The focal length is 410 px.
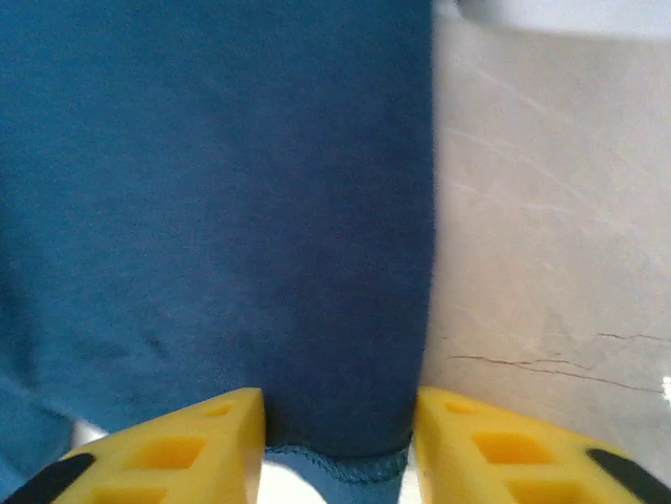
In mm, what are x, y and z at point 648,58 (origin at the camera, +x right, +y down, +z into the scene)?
(49, -30, 63)

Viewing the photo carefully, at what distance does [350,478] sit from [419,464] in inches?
0.84

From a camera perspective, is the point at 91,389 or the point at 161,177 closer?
the point at 161,177

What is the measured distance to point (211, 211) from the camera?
0.316ft

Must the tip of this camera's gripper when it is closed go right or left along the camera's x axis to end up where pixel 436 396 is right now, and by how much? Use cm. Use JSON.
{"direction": "right", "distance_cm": 2.0}

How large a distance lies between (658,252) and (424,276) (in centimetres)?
4.0

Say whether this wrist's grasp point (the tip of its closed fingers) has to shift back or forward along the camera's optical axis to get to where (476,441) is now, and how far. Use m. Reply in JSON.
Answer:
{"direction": "back", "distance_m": 0.024}

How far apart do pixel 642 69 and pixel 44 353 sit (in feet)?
0.515

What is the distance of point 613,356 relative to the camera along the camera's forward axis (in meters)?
0.077

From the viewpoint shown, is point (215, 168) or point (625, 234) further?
point (215, 168)

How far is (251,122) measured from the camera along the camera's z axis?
0.287ft

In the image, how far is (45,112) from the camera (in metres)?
0.103

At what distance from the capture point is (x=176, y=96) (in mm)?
92

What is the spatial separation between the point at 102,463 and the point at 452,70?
8.6 centimetres

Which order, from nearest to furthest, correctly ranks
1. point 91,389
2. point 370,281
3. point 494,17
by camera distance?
point 494,17, point 370,281, point 91,389

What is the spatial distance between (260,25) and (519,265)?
0.225ft

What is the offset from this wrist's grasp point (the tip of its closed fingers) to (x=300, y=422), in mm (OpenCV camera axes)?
(-9, 7, 8)

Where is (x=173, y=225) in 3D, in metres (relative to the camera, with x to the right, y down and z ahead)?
(-0.038, -0.007, 0.101)

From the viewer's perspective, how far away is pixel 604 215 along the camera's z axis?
0.232 ft

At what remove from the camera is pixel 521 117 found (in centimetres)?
7.1

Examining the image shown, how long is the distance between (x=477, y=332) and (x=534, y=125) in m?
0.041

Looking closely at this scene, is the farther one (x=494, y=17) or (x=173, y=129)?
(x=173, y=129)

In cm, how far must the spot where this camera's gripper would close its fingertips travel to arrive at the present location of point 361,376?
0.9

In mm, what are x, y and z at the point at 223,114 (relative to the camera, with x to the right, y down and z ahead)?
(-23, -30, 89)

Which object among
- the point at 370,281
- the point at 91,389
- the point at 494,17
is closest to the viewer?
the point at 494,17

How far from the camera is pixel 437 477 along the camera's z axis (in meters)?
0.072

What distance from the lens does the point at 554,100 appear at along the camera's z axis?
0.225 feet
